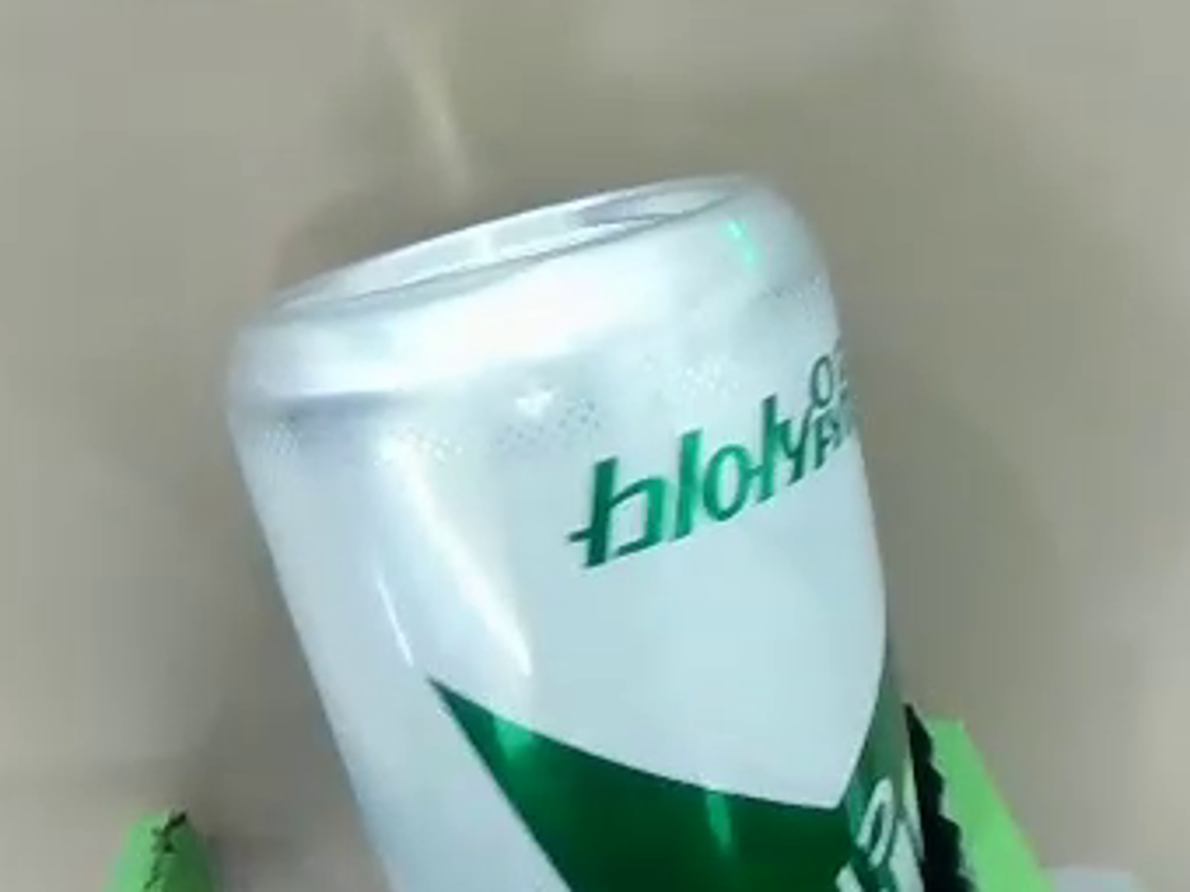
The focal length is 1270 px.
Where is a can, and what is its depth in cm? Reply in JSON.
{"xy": [547, 446], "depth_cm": 8.6}
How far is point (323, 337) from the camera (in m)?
0.09
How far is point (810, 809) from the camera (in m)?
0.10
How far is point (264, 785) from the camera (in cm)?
14.9
